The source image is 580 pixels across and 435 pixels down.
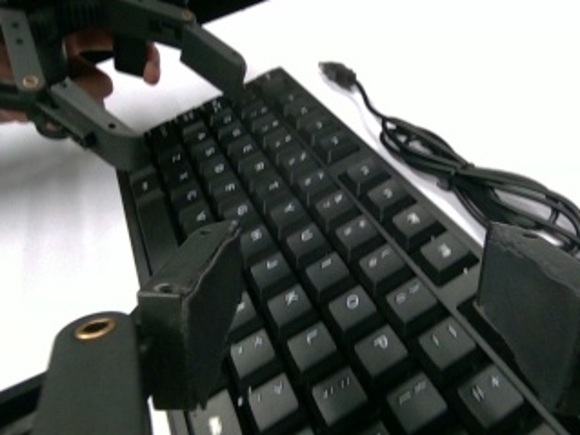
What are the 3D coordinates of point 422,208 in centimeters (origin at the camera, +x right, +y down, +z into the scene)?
(5.5, -0.4, 16.0)

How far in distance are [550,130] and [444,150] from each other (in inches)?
2.44

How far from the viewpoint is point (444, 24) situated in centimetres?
30.5

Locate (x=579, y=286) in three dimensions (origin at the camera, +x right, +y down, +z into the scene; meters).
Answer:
(0.049, 0.012, 0.063)

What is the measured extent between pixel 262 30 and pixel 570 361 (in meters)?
0.382

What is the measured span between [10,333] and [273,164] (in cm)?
15.3

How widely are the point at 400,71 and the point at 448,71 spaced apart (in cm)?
3.2

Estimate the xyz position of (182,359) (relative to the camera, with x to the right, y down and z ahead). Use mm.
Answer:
(-18, 23, 67)

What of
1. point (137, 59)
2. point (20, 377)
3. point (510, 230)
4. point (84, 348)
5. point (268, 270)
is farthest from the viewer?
point (137, 59)

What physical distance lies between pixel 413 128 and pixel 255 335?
142mm

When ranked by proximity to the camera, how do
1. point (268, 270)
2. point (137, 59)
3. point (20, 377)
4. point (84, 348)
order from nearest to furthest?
point (84, 348), point (268, 270), point (20, 377), point (137, 59)

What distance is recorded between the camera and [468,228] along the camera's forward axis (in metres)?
0.174

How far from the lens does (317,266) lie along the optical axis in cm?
15.7

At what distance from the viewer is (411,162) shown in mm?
200

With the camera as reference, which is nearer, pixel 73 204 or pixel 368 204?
pixel 368 204

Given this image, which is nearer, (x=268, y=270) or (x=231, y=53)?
(x=268, y=270)

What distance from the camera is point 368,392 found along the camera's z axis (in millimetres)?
126

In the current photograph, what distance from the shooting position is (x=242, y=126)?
0.788ft

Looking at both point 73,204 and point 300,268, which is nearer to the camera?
point 300,268

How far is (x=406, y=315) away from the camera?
0.132 metres

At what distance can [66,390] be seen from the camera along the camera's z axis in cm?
5.3

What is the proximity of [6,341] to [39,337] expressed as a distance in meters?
0.018

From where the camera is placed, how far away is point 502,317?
0.085 m
